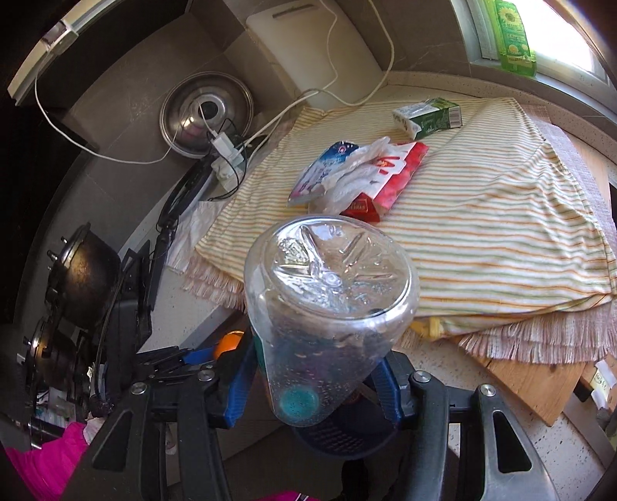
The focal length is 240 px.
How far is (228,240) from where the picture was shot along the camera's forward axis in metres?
0.362

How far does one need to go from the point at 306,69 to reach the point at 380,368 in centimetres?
60.9

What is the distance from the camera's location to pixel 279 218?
332 mm

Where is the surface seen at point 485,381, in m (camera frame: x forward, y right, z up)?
(0.136, 0.139, -0.092)

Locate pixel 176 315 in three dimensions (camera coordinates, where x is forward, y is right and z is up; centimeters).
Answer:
(35.1, -22.7, -8.2)

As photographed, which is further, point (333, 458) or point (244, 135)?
point (244, 135)

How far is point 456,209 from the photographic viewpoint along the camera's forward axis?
199 millimetres

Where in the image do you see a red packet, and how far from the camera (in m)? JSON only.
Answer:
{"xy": [358, 177], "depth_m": 0.228}

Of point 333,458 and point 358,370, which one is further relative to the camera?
point 333,458

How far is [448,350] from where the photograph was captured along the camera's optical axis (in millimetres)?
166

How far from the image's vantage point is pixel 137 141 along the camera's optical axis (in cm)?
50.2

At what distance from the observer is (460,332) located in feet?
0.494

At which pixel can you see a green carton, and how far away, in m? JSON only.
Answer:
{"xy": [428, 115], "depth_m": 0.272}

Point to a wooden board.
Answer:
(536, 385)

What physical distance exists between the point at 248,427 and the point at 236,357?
2.893ft

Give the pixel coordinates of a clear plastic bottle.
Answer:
(328, 292)

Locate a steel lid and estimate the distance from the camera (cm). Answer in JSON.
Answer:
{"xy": [204, 112], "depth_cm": 53.2}

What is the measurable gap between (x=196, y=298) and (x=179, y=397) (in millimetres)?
317

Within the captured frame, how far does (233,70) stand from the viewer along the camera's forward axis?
533 millimetres

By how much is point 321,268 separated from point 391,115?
44.6cm

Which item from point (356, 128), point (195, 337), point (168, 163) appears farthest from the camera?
point (168, 163)

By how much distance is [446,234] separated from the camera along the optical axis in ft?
0.634
